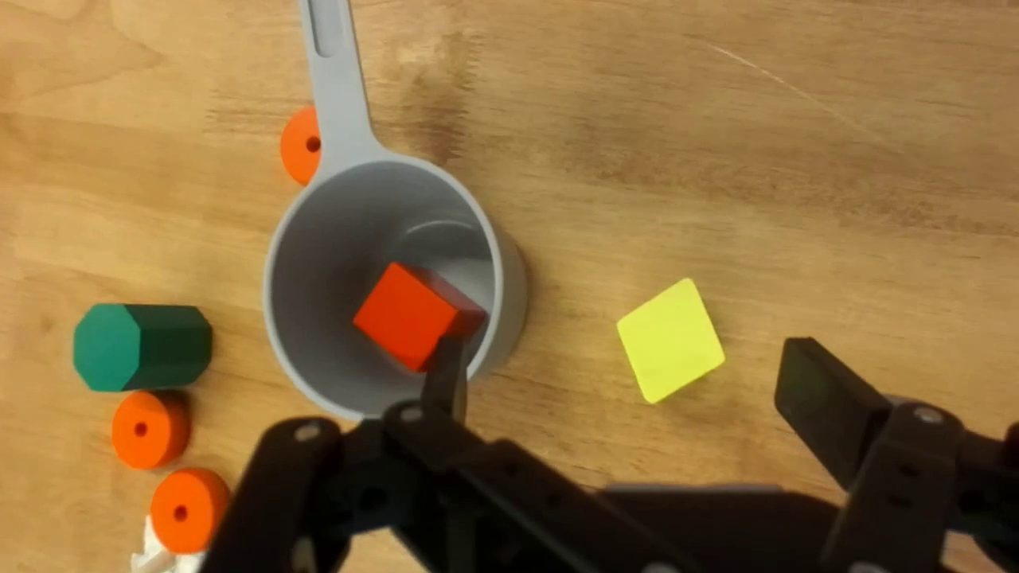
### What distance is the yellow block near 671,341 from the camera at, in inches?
7.3 inches

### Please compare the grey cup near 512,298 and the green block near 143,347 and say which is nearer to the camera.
the grey cup

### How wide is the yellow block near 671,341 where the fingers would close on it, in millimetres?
29 millimetres

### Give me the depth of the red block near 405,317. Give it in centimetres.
21.0 centimetres

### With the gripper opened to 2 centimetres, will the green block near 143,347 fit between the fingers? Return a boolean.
false

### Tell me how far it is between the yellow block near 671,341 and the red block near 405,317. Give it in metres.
0.092 metres

